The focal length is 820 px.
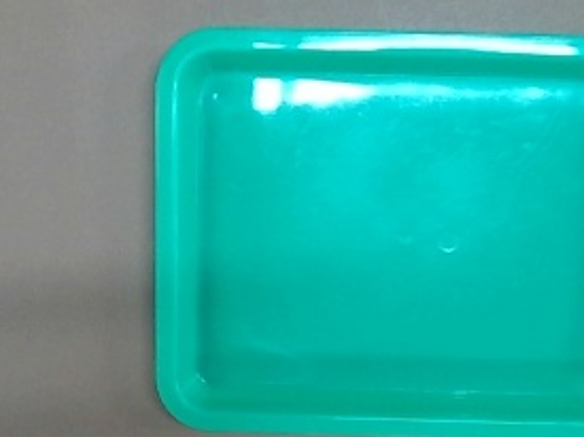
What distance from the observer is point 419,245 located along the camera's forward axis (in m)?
0.563

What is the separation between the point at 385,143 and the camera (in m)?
0.558

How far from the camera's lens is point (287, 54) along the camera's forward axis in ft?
1.764

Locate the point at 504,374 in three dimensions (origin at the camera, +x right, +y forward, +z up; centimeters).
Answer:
(14.8, 57.0, -11.0)

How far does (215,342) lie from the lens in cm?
56.9

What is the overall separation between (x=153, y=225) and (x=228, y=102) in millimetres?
97

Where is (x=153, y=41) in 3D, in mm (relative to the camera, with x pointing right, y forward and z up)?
(-91, 553, 115)

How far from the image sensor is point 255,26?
0.552m

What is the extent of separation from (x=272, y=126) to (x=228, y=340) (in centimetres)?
15.0

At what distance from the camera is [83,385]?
57.2 centimetres

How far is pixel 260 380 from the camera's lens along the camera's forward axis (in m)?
0.571

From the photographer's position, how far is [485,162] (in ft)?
1.833

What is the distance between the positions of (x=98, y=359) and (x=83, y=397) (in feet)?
0.101

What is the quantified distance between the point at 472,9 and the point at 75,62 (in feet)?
0.859

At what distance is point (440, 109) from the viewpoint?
556 millimetres

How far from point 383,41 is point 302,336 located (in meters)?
0.202

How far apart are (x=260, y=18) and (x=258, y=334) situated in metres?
0.211

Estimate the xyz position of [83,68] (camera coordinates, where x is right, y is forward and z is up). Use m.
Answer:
(-0.138, 0.554, 0.098)
